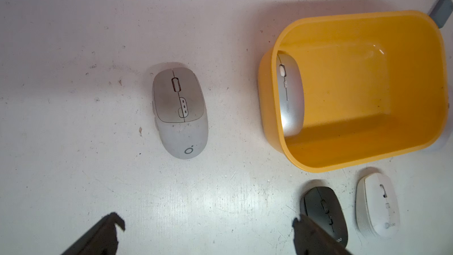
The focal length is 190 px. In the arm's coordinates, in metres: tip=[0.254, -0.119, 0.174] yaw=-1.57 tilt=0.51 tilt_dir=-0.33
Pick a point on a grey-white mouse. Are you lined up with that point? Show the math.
Grey-white mouse: pixel (181, 112)
Going straight down, the gripper lands at: (182, 161)
Error right in the picture ≈ -0.004 m
Error up in the picture ≈ 0.060 m
Picture right, in the arm's axes = (cos(yaw), sin(yaw)) = (cos(-1.57), sin(-1.57)) = (0.001, -1.000)
Picture up, in the arm's axes = (-sin(yaw), cos(yaw)) = (1.000, 0.001)
Move = error right * picture right + error up * picture up = -0.004 * (0.001, -1.000) + 0.060 * (1.000, 0.001) = (0.060, 0.004) m
New position = tip + move = (0.254, -0.119) + (0.060, 0.004) = (0.314, -0.115) m
Length of the move = sqrt(0.060^2 + 0.004^2) = 0.060 m
Lined up (within 0.02 m)? 0.060 >= 0.02, so no
